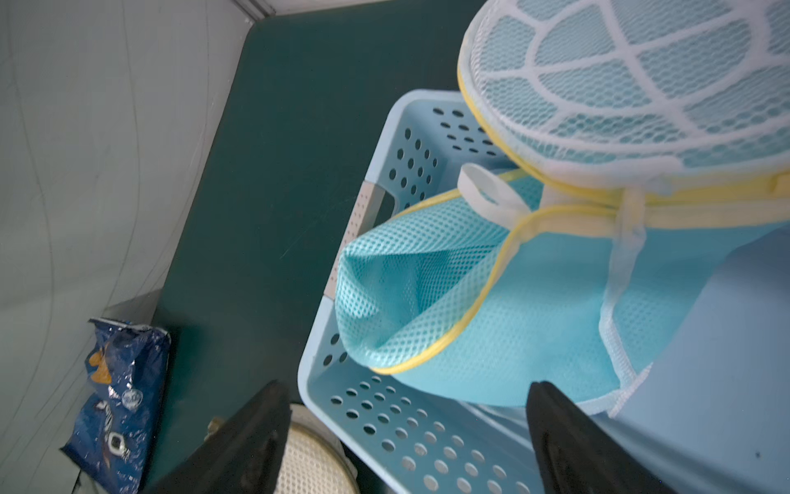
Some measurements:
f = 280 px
Which one, up or down in the camera frame, makes the tool point straight at the white strap @ [503, 208]?
(A) down (B) up
Answer: B
How far in the gripper's pointing direction does the laundry bag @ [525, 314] lie beyond the fingertips?
(A) 6 cm (B) 10 cm (C) 17 cm
Answer: A
lateral offset of the white strap @ [503, 208] from the gripper fingers?
(A) 4 cm to the right (B) 4 cm to the left
Answer: A
Along the gripper's pointing direction, how far is the fingertip plane from the white strap @ [503, 208]?
(A) 12 cm (B) 3 cm (C) 6 cm (D) 1 cm
Answer: C
Is the target, the laundry bag, left or right of where the fingers are?
(A) right (B) left
Answer: A
